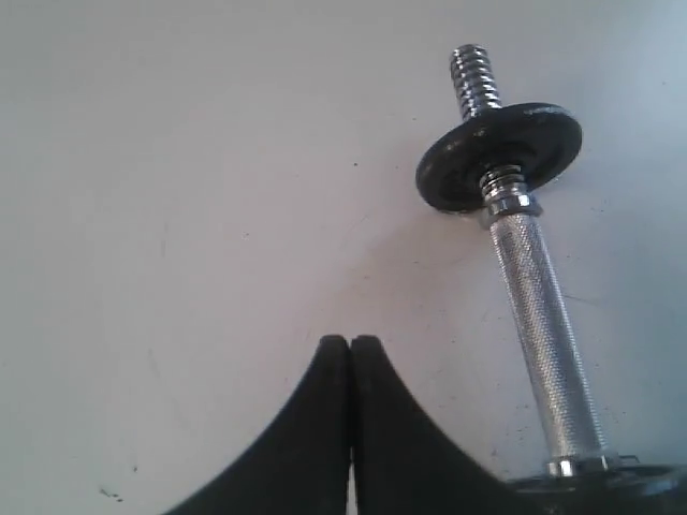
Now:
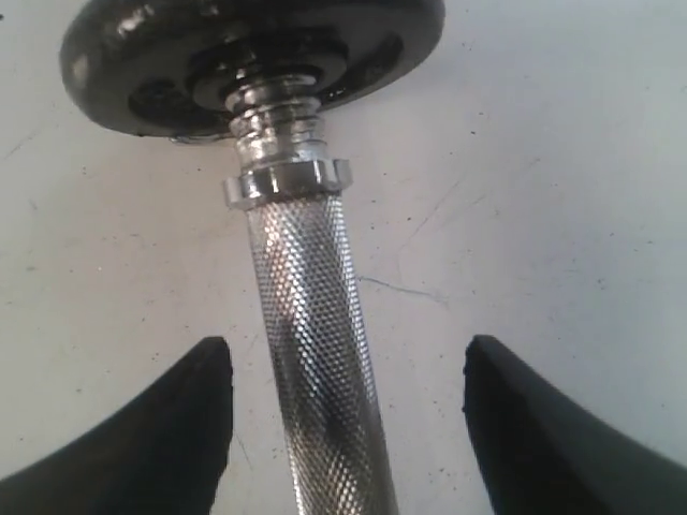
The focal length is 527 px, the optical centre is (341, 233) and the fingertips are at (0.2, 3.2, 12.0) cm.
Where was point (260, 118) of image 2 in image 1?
[496, 183]
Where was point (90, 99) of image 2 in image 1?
[426, 184]
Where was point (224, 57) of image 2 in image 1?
[480, 159]
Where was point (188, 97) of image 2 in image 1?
[461, 183]
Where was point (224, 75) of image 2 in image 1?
[480, 168]
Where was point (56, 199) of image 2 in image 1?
[379, 245]
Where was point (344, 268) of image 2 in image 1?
[542, 247]
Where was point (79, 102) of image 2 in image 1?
[420, 188]
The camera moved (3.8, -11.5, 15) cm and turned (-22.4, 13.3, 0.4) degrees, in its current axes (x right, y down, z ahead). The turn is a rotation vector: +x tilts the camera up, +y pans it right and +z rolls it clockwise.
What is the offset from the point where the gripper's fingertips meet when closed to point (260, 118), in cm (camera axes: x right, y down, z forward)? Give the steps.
In image 1: (496, 183)
Lens distortion: small
With the camera's turn undone = (496, 183) rotated by (22.4, -13.3, -0.4) degrees = (378, -39)
Parallax in y = -39 - 118 = -157 px
Pixels from centre = -39 - 233 = -272 px
Depth = (focal length · move down - pixels from centre · move ahead) / parallax = (527 · (-11.5) - (-272) · 15) / (-157) = (-6060.5 - (-4080)) / (-157) = -1980.5 / (-157) = 12.6 cm
Right of the camera = (x - centre x) · depth / focal length = (260 - 341) · 12.6 / 527 = -1.9 cm
Down from the camera = (y - centre y) · depth / focal length = (118 - 233) · 12.6 / 527 = -2.7 cm
Offset = (right, down, depth) - fingertips = (-1.9, -2.7, 12.6) - (0.2, 3.2, 12.0) = (-2.1, -5.9, 0.6) cm
Between the fingers? no
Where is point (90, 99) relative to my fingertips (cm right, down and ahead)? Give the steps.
In image 1: (426, 184)
Lens distortion: small
With the camera's turn undone = (426, 184) rotated by (22.4, -13.3, -0.4) degrees = (303, -43)
Parallax in x = 303 - 90 = 213 px
Pixels from centre = 303 - 341 = -38 px
Depth = (focal length · move right - pixels from centre · move ahead) / parallax = (527 · 3.8 - (-38) · 15) / 213 = (2002.6 - (-570)) / 213 = 2572.6 / 213 = 12.1 cm
Right of the camera = (x - centre x) · depth / focal length = (90 - 341) · 12.1 / 527 = -5.8 cm
Down from the camera = (y - centre y) · depth / focal length = (99 - 233) · 12.1 / 527 = -3.1 cm
Offset = (right, down, depth) - fingertips = (-5.8, -3.1, 12.1) - (0.2, 3.2, 12.0) = (-6.0, -6.3, 0.1) cm
Between the fingers? no
